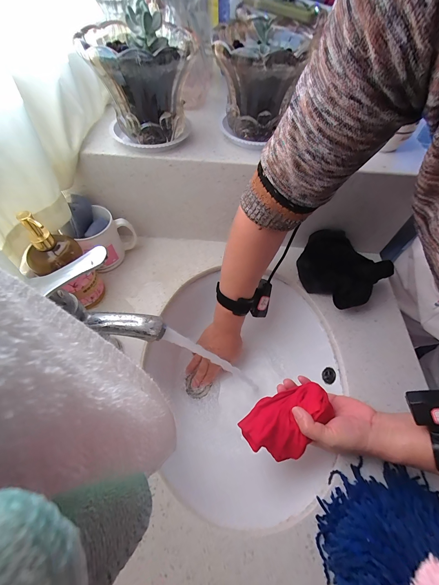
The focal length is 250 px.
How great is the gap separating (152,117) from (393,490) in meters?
0.600

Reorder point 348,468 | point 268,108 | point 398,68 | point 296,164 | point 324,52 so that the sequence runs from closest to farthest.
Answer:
point 398,68 < point 324,52 < point 296,164 < point 348,468 < point 268,108

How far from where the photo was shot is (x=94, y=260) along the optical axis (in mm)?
236

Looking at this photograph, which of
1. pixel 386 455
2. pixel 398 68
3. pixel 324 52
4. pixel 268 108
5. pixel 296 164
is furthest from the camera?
pixel 268 108

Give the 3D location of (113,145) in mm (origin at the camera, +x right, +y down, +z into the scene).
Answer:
(-177, -246, 418)

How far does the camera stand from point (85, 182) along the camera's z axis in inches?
17.49

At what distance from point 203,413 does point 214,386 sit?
56mm

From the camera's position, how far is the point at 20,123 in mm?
309

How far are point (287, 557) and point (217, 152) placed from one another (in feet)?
1.840

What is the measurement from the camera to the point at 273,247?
376 mm

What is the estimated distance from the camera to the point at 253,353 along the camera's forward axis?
1.791 ft

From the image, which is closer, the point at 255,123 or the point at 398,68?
the point at 398,68

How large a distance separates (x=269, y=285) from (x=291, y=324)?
4.74 inches

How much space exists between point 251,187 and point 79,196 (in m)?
0.332

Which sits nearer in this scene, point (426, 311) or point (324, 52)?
point (324, 52)

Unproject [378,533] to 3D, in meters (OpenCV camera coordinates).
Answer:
(0.166, 0.252, 0.261)

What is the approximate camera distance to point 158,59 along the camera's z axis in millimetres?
300

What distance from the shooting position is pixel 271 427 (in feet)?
1.099

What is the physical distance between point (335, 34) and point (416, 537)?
0.478 m

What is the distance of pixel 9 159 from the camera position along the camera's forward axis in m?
0.325

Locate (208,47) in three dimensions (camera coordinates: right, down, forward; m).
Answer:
(-0.024, -0.549, 0.559)

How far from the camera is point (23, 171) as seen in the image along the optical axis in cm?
34.4
